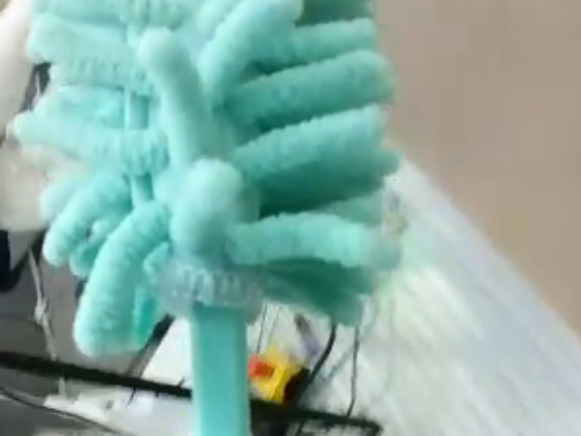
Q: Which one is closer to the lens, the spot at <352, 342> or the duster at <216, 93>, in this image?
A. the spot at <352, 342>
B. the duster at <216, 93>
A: B
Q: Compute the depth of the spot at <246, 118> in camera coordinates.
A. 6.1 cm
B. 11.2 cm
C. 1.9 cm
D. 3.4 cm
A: B
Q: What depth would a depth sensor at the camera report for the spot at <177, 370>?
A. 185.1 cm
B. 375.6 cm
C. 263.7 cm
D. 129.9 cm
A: D
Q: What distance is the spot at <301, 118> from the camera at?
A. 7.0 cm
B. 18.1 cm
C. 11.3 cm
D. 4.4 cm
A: C
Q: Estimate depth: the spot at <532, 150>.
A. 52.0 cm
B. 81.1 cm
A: B
